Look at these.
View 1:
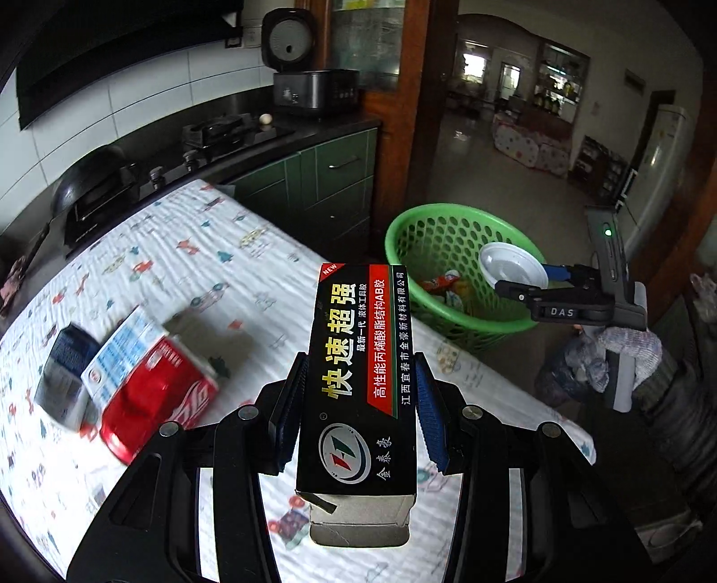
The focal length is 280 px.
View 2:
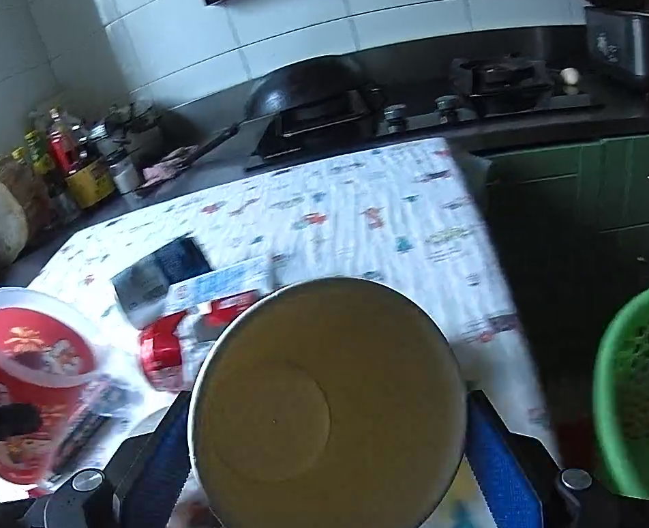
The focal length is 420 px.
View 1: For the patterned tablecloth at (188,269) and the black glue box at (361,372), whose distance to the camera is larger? the patterned tablecloth
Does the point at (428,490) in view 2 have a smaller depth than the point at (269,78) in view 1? yes
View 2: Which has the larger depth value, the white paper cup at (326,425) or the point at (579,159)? the point at (579,159)
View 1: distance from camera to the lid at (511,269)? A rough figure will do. 31 centimeters
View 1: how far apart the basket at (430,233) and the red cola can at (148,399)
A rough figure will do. 48 centimeters
